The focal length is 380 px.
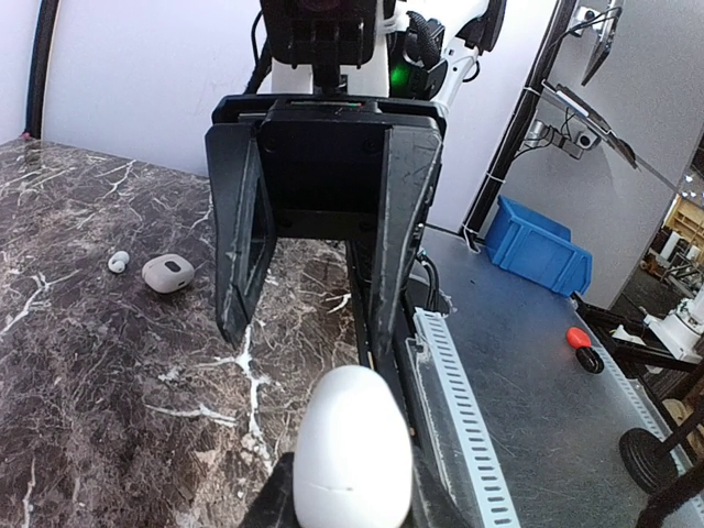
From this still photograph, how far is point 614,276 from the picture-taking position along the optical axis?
3.741 ft

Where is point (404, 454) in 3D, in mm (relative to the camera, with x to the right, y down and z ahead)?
(12, 37, 68)

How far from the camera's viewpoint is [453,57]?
41.1 cm

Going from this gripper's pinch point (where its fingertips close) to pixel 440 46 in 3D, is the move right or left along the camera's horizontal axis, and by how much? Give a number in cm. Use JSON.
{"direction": "right", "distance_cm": 6.9}

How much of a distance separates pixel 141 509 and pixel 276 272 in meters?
0.32

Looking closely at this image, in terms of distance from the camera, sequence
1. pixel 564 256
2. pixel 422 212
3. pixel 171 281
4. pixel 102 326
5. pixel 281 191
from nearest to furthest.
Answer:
pixel 422 212 < pixel 281 191 < pixel 102 326 < pixel 171 281 < pixel 564 256

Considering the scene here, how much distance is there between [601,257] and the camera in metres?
1.09

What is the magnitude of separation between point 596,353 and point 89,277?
0.71m

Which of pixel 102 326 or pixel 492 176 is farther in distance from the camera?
pixel 492 176

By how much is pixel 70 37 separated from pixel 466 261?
94.3cm

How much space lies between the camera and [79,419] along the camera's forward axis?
0.21 meters

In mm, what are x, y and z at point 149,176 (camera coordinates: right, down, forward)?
(-333, -153, 577)

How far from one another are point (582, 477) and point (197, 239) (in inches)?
21.07

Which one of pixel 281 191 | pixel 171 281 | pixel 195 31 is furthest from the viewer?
pixel 195 31

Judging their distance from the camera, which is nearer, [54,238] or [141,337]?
[141,337]

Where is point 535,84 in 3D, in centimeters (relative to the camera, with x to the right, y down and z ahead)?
(38.6, -36.4, 63.0)

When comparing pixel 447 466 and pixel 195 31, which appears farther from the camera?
pixel 195 31

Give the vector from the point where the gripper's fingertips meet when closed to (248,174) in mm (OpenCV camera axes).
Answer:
(-35, -86, 34)

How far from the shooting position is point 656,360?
0.58m

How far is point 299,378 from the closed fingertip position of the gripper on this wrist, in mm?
242

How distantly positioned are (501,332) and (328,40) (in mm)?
490

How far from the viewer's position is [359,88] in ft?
0.50

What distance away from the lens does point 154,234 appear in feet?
1.43

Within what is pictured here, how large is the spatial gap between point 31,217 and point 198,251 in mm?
240

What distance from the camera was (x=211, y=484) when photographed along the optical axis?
212 mm

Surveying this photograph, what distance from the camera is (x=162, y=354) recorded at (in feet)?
0.95

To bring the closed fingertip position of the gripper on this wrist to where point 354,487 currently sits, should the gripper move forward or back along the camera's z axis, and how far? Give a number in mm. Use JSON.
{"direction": "back", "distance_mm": 34}
